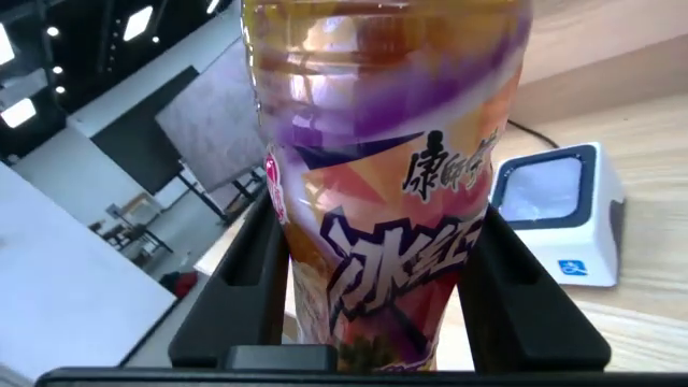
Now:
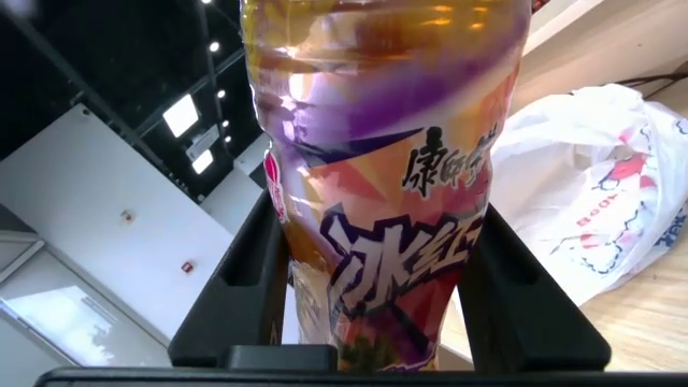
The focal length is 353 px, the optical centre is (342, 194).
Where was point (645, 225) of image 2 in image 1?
hidden
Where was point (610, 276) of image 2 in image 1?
hidden
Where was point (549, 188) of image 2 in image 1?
hidden
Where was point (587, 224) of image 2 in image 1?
hidden
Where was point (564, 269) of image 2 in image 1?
hidden
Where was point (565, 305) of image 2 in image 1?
on the gripper
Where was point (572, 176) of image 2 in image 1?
hidden
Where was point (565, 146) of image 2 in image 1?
hidden
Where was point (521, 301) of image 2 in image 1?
on the gripper
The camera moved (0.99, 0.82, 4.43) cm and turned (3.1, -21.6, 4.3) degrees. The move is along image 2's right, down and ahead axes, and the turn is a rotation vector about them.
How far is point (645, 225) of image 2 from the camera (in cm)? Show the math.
Match in image 1: hidden, so can't triangulate
Depth ≈ 30.7 cm
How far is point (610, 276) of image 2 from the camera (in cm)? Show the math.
Match in image 1: hidden, so can't triangulate
Depth ≈ 31.8 cm
